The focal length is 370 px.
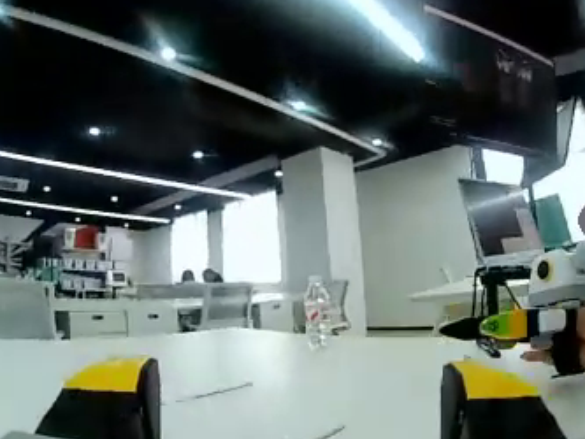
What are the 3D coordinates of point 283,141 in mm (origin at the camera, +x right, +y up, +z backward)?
(-114, 1013, -4764)

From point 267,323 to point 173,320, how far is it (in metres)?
1.015

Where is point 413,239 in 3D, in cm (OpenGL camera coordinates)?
(172.5, -30.5, -511.5)

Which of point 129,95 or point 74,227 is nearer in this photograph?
point 129,95

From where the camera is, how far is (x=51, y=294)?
176.6 cm

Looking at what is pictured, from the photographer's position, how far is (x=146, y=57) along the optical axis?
2464 mm

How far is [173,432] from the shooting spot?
0.355m

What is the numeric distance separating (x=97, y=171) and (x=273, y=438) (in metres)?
5.039

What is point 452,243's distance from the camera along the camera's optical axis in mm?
4755

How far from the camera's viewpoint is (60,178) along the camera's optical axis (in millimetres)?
4988

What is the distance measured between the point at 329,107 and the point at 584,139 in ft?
11.423

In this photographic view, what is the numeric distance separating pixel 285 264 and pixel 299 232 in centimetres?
47.8

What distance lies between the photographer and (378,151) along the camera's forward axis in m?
5.085

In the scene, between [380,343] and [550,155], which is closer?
[380,343]

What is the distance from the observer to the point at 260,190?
19.966ft

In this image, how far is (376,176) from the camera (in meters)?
5.608

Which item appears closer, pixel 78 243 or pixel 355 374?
pixel 355 374
